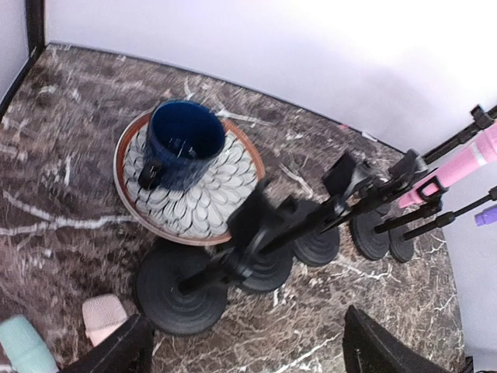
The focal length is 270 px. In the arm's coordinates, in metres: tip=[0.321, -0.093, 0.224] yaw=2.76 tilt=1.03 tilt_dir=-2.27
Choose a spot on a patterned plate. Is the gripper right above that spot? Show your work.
Patterned plate: pixel (190, 217)
Where the gripper would land: (158, 325)
Offset right in the image ≈ 0.029 m
Offset up in the image ≈ 0.135 m
Image right, in the arm's axes = (cos(yaw), sin(yaw)) = (cos(2.76), sin(2.76)) = (-0.928, 0.372)
Image up, in the arm's axes = (-sin(yaw), cos(yaw)) = (-0.372, -0.928)
Move = offset right × image right + offset up × image up = 0.029 × (-0.928, 0.372) + 0.135 × (-0.372, -0.928) = (-0.077, -0.114) m
Goal = tip + move = (0.321, -0.093) + (-0.077, -0.114) = (0.244, -0.207) m
Distance to move = √((-0.077)² + (-0.114)²) = 0.138 m
Lined up (within 0.02 m)? 0.138 ≥ 0.02, so no
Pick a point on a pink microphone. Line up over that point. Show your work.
Pink microphone: pixel (474, 161)
Where the gripper would land: (158, 325)
Offset right in the image ≈ 0.333 m
Offset up in the image ≈ 0.166 m
Image right, in the arm's axes = (cos(yaw), sin(yaw)) = (cos(2.76), sin(2.76)) = (-0.928, 0.372)
Image up, in the arm's axes = (-sin(yaw), cos(yaw)) = (-0.372, -0.928)
Move = offset right × image right + offset up × image up = 0.333 × (-0.928, 0.372) + 0.166 × (-0.372, -0.928) = (-0.371, -0.030) m
Goal = tip + move = (0.321, -0.093) + (-0.371, -0.030) = (-0.050, -0.123) m
Distance to move = √((-0.371)² + (-0.030)²) = 0.372 m
Lined up to begin with (within 0.02 m)? 0.372 ≥ 0.02, so no
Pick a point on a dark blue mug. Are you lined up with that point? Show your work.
Dark blue mug: pixel (185, 134)
Where the gripper would land: (158, 325)
Offset right in the image ≈ -0.001 m
Offset up in the image ≈ 0.229 m
Image right, in the arm's axes = (cos(yaw), sin(yaw)) = (cos(2.76), sin(2.76)) = (-0.928, 0.372)
Image up, in the arm's axes = (-sin(yaw), cos(yaw)) = (-0.372, -0.928)
Move = offset right × image right + offset up × image up = -0.001 × (-0.928, 0.372) + 0.229 × (-0.372, -0.928) = (-0.084, -0.213) m
Goal = tip + move = (0.321, -0.093) + (-0.084, -0.213) = (0.237, -0.306) m
Distance to move = √((-0.084)² + (-0.213)²) = 0.229 m
Lined up (within 0.02 m)? 0.229 ≥ 0.02, so no
